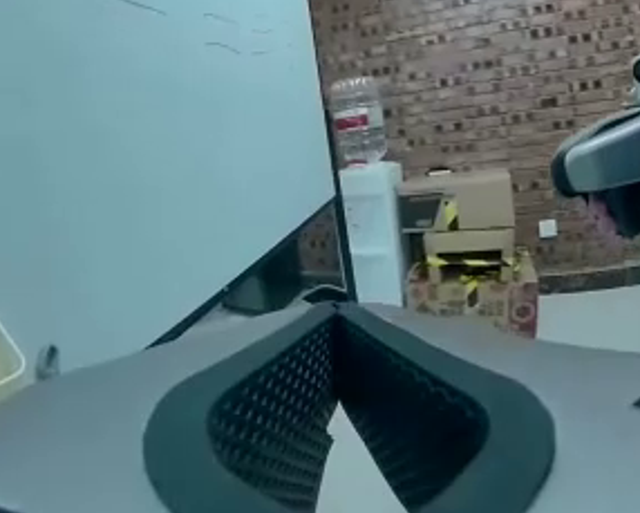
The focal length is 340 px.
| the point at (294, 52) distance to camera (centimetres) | 86.1 |
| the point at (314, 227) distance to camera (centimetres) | 218.6 |
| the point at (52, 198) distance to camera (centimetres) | 31.7 |
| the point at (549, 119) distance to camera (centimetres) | 139.6 |
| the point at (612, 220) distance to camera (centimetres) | 19.4 |
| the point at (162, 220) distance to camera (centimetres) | 47.2 |
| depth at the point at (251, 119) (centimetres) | 67.6 |
